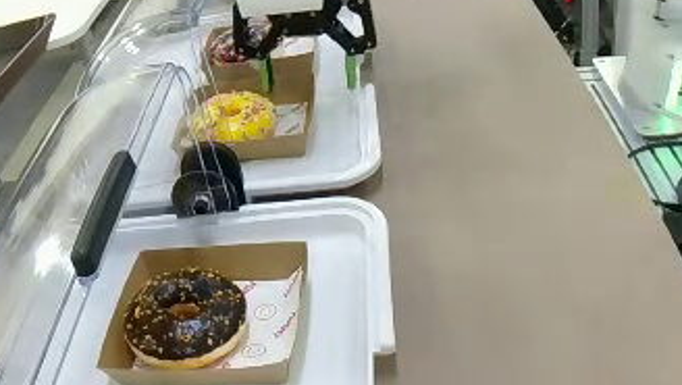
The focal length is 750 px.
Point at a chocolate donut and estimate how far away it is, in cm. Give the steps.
Pixel: (186, 317)
Edges: (125, 318), (246, 318)
Size in pixels = 246 − 125 = 121 px
Actual size ≈ 9.2 cm
Depth = focal length × actual size / size in pixels = 750 × 9.2 / 121 = 57.0 cm
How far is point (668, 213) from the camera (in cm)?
79.2
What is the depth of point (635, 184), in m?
0.631
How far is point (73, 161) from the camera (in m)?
0.465
